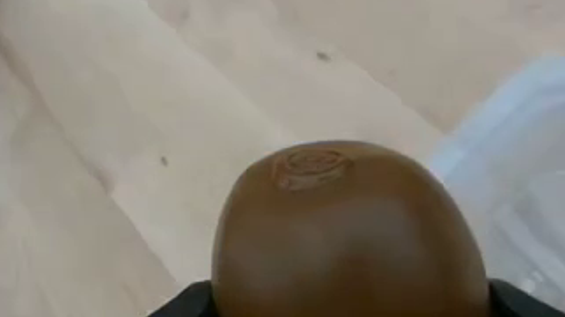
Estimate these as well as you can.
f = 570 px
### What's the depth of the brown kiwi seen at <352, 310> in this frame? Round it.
8 cm

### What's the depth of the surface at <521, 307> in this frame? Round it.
9 cm

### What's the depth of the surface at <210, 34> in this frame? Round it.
32 cm

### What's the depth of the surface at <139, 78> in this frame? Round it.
33 cm

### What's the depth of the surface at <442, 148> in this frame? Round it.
20 cm

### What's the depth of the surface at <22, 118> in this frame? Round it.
37 cm

